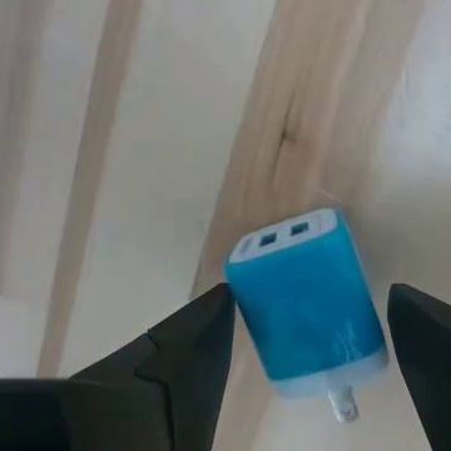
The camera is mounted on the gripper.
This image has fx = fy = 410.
> How wide is the blue charger, so I know how far to open the claw?
A grasp on the blue charger requires a jaw opening of about 3 cm.
> How long is the blue charger please?
The longest side of the blue charger is approximately 6 cm.
